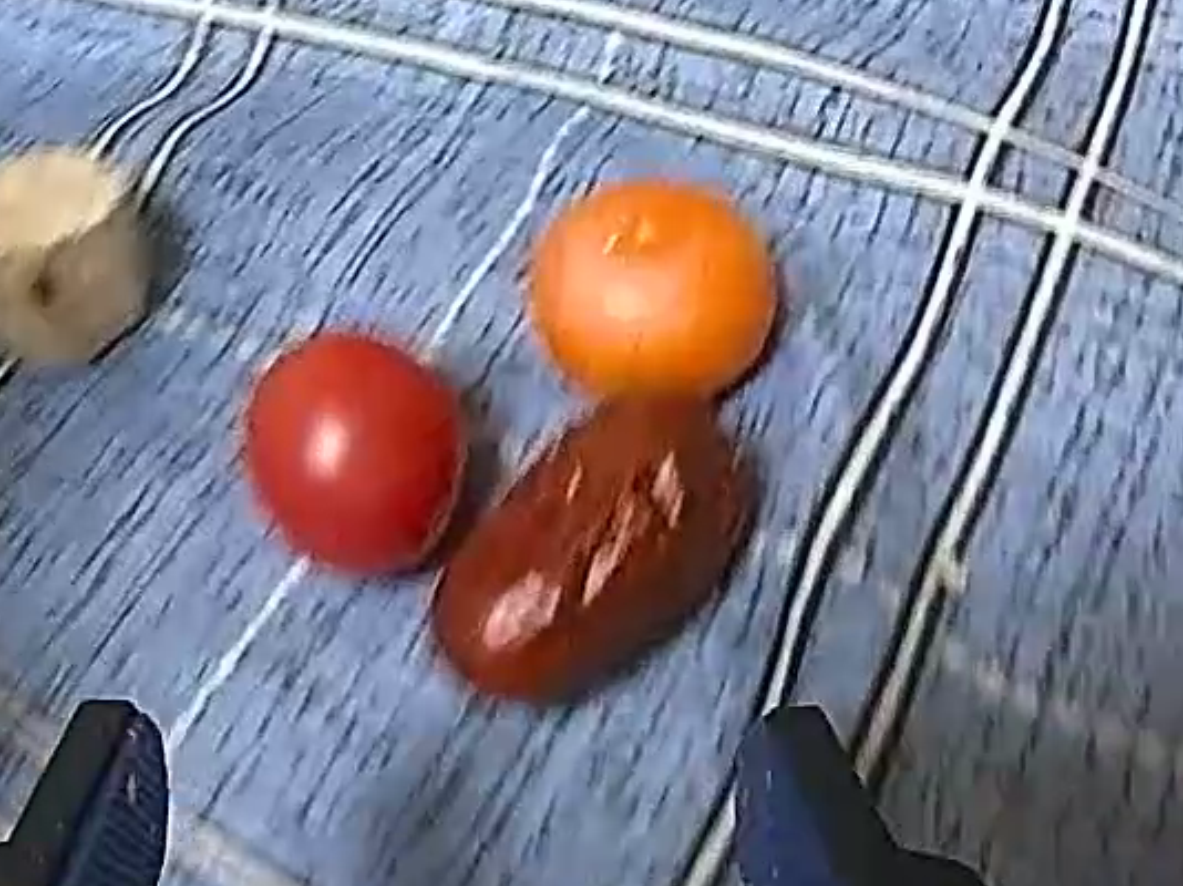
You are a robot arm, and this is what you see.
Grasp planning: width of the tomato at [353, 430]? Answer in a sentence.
The span of the tomato at [353, 430] from edge to edge is 0.030 metres.
